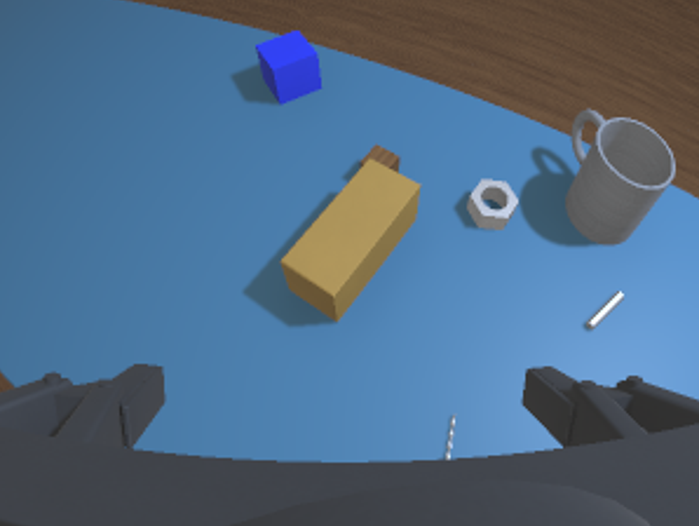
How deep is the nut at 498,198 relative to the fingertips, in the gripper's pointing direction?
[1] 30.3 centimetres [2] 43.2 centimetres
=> [1]
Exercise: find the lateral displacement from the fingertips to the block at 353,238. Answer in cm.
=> right by 1.9 centimetres
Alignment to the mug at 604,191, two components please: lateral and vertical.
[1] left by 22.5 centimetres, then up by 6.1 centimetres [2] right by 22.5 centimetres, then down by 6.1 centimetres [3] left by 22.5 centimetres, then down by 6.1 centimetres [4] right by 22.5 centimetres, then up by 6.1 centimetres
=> [4]
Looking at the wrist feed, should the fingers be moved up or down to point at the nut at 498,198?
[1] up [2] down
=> [1]
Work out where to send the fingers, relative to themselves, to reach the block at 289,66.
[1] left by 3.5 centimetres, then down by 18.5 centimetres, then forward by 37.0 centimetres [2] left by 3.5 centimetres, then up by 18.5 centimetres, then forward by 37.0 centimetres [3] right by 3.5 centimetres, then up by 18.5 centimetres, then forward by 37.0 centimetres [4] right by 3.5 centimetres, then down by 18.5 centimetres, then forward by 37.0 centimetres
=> [2]
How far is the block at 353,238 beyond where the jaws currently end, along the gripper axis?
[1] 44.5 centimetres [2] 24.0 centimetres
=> [2]
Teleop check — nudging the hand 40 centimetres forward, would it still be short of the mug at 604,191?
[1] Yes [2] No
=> [2]
